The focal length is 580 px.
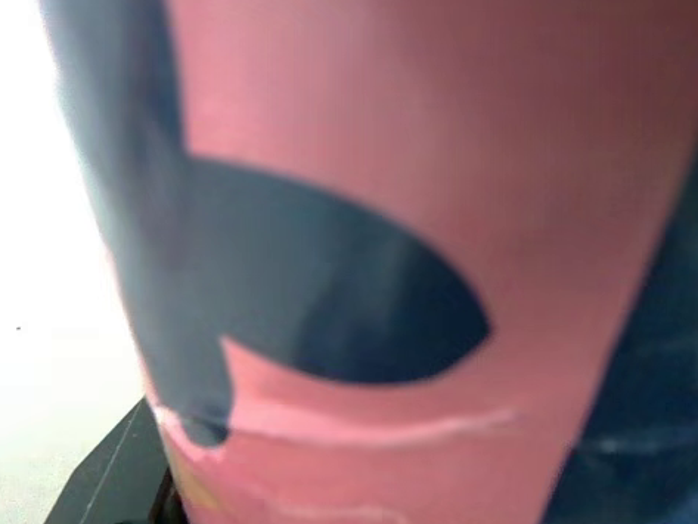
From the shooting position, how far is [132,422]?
73 millimetres

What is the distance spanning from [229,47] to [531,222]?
2.7 cm

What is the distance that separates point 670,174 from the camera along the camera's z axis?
0.044 meters

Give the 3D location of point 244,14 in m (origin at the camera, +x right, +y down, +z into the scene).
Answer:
(-0.008, -0.019, 0.045)

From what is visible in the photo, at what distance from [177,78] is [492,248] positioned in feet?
0.095

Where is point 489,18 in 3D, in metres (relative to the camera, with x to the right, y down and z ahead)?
(0.010, -0.017, 0.041)

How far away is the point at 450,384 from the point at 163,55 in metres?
0.037

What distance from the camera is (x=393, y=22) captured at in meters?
0.043

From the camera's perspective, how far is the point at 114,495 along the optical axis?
0.210 ft

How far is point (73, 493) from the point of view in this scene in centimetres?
6.5

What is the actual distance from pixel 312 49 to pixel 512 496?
4.5 centimetres

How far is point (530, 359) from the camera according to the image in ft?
0.165

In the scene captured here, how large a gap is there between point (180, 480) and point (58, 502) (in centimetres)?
1.4

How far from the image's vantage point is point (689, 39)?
0.040m

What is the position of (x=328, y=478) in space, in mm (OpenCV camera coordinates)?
(-2, 22, 58)

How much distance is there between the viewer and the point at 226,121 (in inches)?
1.89

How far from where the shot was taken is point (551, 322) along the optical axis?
4.9 cm
